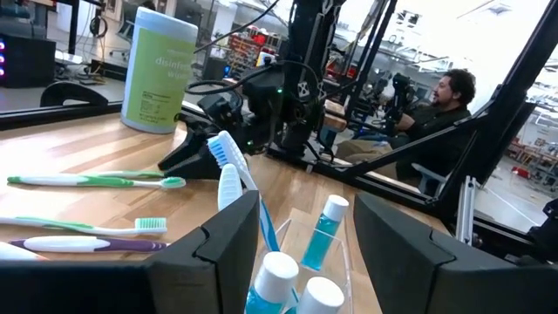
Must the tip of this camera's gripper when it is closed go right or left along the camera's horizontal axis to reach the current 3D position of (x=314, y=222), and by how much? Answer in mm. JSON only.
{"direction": "right", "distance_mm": 46}

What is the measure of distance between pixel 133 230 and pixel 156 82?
331 millimetres

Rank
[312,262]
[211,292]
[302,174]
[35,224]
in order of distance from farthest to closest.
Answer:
[302,174] → [312,262] → [35,224] → [211,292]

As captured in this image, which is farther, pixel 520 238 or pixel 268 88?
pixel 520 238

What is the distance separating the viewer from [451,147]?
2.157 feet

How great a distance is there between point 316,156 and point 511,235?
49.9cm

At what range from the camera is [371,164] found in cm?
67.0

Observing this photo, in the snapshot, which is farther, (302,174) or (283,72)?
(302,174)

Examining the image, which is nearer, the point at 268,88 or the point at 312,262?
the point at 312,262

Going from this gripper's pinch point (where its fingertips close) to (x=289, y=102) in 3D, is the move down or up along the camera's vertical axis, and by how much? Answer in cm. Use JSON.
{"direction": "up", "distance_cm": 12.2}

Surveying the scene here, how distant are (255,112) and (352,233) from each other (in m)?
0.261

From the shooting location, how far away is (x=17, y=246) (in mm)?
261

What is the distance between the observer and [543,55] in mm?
501

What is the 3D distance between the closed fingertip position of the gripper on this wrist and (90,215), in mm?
325

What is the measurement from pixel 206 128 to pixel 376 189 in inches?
17.08

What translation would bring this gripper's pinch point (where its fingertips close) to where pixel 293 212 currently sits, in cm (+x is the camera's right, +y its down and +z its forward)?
(1.1, 7.0, 36.9)

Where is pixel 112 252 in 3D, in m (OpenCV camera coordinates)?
(-0.176, 0.097, 0.293)

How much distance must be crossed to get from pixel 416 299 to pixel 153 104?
1.935 feet

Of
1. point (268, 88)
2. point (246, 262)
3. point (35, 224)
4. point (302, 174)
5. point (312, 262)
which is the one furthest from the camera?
point (302, 174)

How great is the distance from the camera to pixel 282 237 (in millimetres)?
402

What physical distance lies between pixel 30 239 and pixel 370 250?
32.2 cm

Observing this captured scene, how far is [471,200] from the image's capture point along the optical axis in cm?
60.0

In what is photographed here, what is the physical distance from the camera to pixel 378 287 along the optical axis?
8.6 centimetres

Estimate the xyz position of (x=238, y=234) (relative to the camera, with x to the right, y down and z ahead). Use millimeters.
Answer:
(-11, 19, 73)

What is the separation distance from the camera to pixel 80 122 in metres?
0.535

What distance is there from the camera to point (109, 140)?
50.8 cm

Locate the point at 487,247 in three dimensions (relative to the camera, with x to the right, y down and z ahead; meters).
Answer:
(0.496, 0.210, 0.668)
